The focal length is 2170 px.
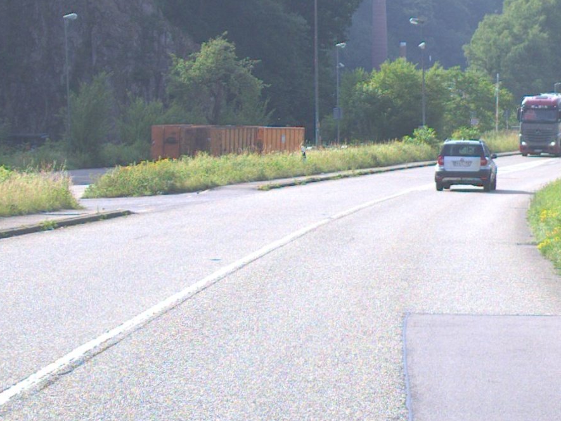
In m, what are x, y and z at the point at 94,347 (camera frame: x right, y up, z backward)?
(-1.40, -1.03, -16.54)

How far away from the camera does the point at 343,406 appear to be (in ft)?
42.7

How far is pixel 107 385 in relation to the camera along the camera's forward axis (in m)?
14.0

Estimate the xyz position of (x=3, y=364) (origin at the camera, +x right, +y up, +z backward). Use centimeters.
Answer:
(-193, -106, -1525)

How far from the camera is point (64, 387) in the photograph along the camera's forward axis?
13.9 m

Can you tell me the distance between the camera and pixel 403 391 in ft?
45.7

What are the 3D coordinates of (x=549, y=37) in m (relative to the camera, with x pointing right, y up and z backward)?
(2.69, 1.72, -21.62)

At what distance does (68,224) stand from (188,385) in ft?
77.3

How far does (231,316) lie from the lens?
19.7 meters

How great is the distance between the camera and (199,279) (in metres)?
24.9

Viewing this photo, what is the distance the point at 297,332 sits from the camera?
59.8ft

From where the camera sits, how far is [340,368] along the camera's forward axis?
50.3 feet

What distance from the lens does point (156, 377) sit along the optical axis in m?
14.6
